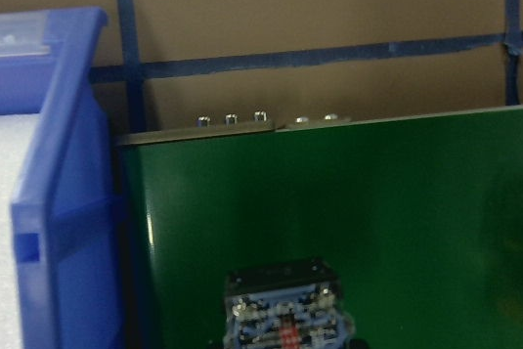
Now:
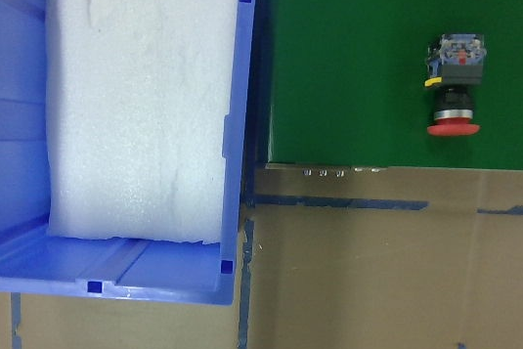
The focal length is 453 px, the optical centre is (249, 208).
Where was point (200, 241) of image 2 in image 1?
out of view
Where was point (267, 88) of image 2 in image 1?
[146, 317]
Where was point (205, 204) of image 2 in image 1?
out of view
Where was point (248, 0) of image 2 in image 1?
[34, 258]
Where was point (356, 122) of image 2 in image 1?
out of view
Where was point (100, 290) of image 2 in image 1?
out of view
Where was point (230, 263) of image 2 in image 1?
out of view
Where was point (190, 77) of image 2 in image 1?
hidden
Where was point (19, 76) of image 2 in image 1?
out of view
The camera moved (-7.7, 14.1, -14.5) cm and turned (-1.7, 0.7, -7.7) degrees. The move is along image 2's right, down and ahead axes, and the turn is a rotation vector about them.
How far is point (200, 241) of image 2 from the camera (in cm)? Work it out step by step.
Same point in image 1: out of view, so can't triangulate
Estimated depth ~ 44.7 cm
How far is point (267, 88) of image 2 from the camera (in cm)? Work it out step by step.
Same point in image 1: (146, 317)
Lens distortion: small
With the camera's turn undone = (146, 317) rotated by (1.7, -0.7, 7.7) degrees = (128, 288)
Disparity in y = 288 - 88 = 200 px
Pixels from centre = 288 - 208 = 80 px
Depth = (focal length * move down - pixels from centre * move ahead) / disparity = (453 * 14.1 - 80 * (-14.5)) / 200 = (6387.3 - (-1160)) / 200 = 7547.3 / 200 = 37.7 cm
